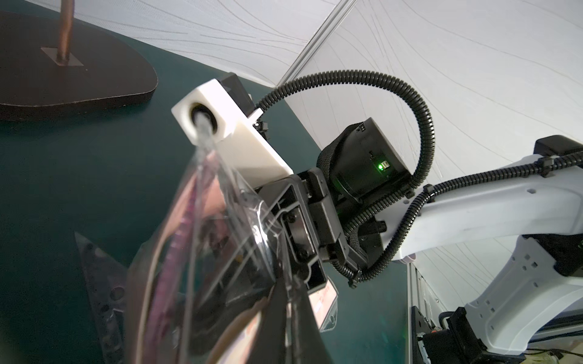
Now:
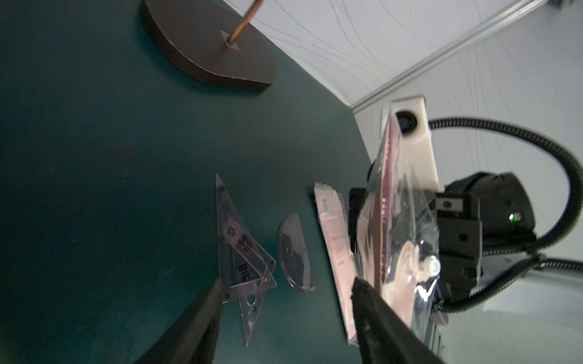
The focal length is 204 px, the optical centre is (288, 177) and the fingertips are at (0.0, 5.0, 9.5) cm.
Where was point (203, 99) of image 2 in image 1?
[42, 143]
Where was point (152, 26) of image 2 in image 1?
out of view
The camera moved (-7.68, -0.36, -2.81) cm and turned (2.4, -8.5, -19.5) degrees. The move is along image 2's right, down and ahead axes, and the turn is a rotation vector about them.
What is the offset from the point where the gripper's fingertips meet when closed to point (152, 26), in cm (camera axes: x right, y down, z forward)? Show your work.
Match in image 1: out of view, so can't triangulate
Depth: about 20.3 cm
Right of the camera: about -13.6 cm
Down from the camera: about -14.1 cm
Offset = (right, down, depth) - fingertips = (-13.6, -14.1, 20.3) - (0.0, 5.0, 9.5) = (-13.6, -19.1, 10.8) cm
Is that point where the fingertips would close? no
